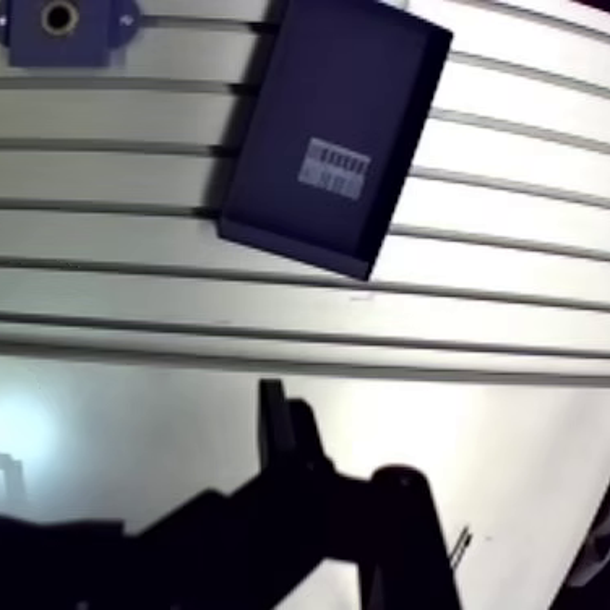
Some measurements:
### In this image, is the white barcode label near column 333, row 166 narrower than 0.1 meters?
yep

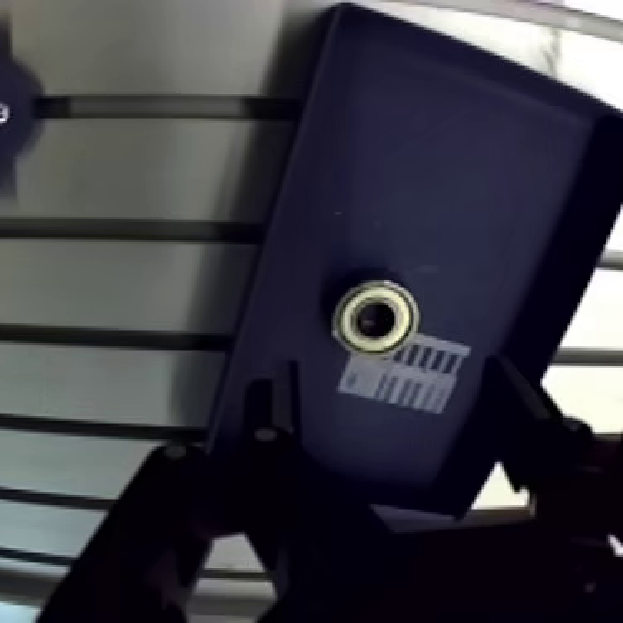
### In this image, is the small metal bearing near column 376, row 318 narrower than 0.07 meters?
yep

